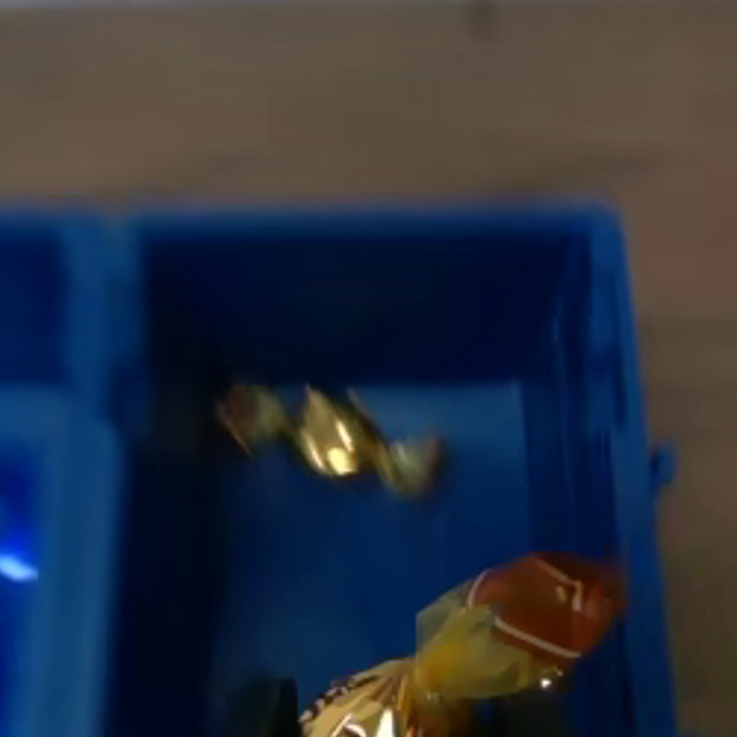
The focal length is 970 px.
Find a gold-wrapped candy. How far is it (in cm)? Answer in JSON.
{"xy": [334, 434], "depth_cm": 24.5}
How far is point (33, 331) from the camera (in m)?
0.223
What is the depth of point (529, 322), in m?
0.226
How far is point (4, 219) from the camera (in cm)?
18.6
